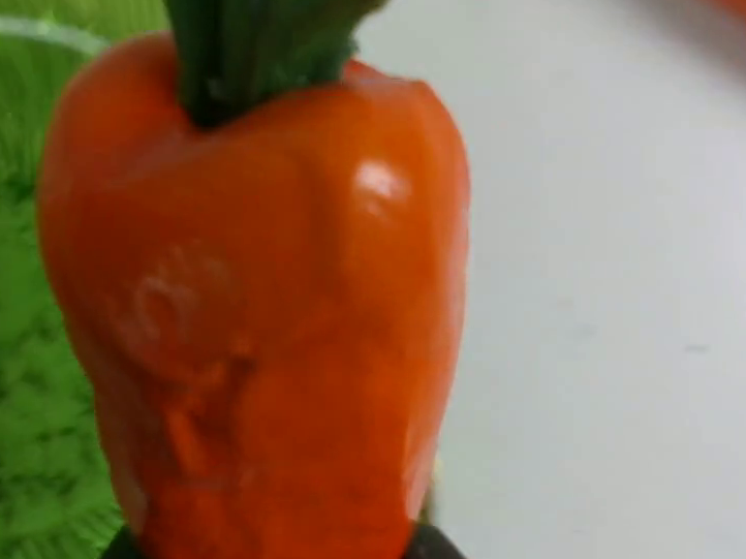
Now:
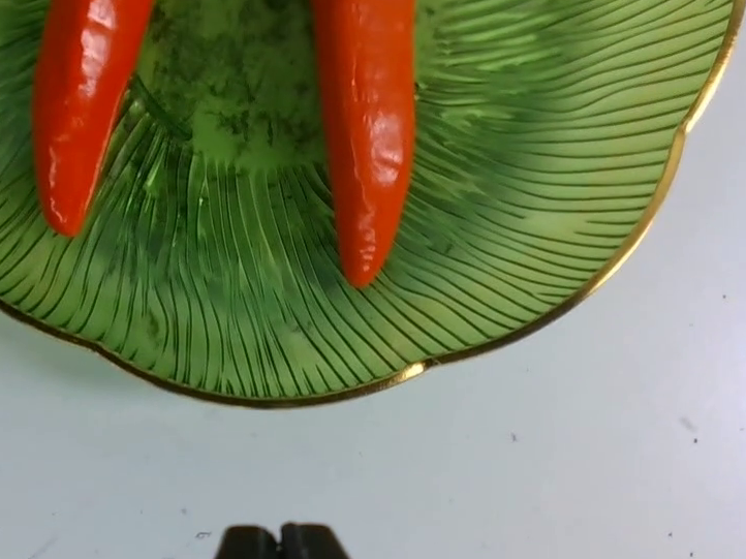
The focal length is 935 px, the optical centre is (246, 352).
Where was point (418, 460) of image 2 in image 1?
out of view
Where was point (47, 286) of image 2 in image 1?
out of view
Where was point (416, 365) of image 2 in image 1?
out of view
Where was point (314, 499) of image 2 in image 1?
out of view
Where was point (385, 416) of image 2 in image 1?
out of view
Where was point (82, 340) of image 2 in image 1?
out of view
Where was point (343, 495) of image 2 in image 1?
out of view
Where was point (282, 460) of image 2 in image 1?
out of view
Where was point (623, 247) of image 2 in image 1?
out of view
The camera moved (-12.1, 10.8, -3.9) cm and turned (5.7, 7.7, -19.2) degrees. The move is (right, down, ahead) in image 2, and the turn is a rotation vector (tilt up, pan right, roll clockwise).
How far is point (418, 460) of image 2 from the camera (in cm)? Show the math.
In image 1: out of view, so can't triangulate
Depth by eye ≈ 29.8 cm
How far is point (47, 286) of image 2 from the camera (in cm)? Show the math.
In image 1: out of view, so can't triangulate
Depth by eye ≈ 27.7 cm
